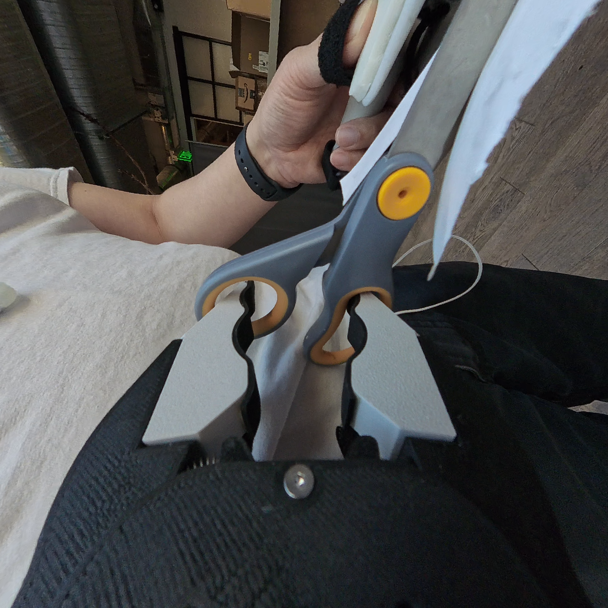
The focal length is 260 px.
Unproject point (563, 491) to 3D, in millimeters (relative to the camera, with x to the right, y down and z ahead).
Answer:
(191, 138, 187)

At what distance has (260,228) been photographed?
3043mm

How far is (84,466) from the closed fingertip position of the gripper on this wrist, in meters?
0.12

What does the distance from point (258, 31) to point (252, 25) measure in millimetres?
63

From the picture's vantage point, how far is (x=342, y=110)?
181 millimetres

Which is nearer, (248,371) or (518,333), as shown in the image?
(248,371)

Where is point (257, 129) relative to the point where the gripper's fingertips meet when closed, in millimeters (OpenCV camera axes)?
(-35, -127, 51)

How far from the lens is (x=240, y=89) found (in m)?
2.57

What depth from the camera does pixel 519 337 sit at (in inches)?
12.06

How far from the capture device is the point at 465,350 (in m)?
0.27

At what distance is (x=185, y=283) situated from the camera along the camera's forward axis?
20.0 cm

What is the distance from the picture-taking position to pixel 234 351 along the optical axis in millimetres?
86

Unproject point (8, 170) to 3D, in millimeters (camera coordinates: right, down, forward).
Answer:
(-295, -133, 255)

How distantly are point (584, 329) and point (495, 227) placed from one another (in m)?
0.97

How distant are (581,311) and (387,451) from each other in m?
0.41

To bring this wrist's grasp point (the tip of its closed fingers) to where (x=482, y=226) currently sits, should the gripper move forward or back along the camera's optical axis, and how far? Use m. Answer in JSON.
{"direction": "forward", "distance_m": 0.994}

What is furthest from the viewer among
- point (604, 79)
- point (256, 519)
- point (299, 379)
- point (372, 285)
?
point (604, 79)

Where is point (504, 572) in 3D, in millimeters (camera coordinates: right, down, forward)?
(31, 42, 40)

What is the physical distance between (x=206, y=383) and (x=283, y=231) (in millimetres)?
3140

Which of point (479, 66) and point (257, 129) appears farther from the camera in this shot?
point (257, 129)

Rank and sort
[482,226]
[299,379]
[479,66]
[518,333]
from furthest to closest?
[482,226], [518,333], [299,379], [479,66]

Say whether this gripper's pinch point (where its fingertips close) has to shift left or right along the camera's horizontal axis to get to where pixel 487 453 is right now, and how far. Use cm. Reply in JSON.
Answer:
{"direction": "right", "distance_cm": 4.3}

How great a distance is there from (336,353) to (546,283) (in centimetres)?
35.8

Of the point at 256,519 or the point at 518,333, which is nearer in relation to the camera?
the point at 256,519

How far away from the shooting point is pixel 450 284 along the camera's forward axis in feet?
1.07

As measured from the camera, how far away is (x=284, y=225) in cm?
302.3

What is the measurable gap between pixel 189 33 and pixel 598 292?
527.9cm
